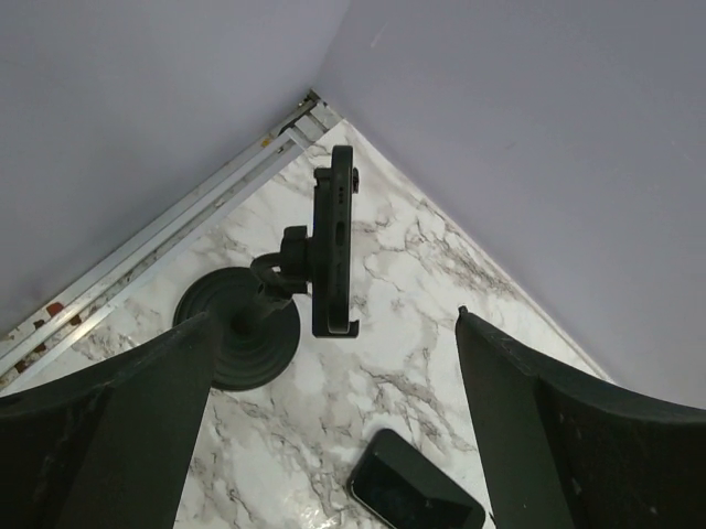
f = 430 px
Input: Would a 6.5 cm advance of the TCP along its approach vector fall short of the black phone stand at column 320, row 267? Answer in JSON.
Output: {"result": false}
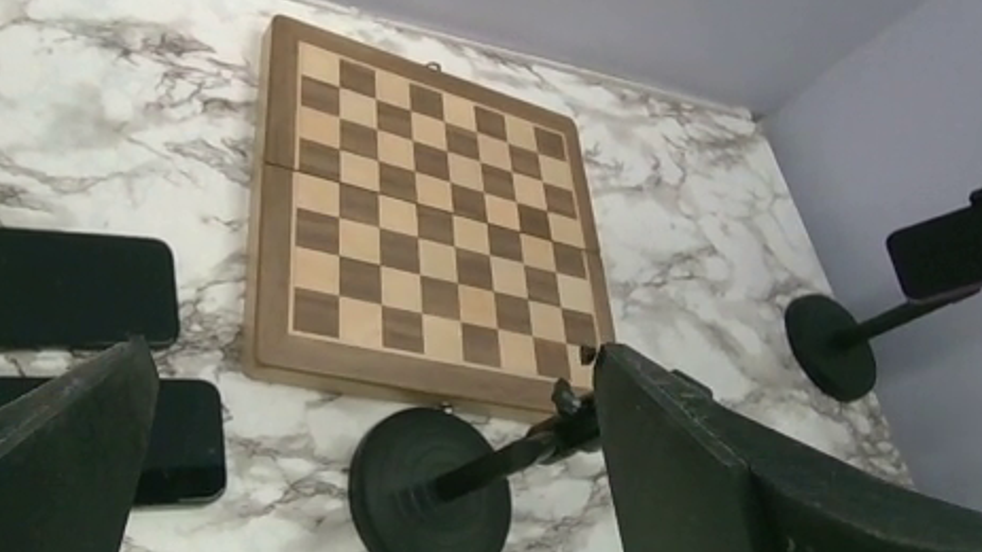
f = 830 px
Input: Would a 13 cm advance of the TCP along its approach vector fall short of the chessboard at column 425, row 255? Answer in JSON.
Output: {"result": true}
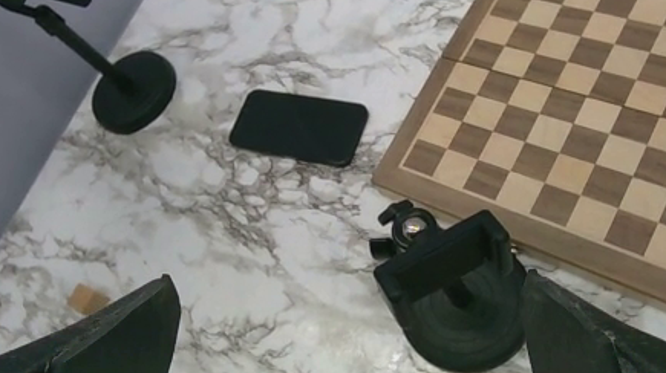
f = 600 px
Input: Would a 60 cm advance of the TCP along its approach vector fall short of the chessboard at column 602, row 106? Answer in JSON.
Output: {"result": false}
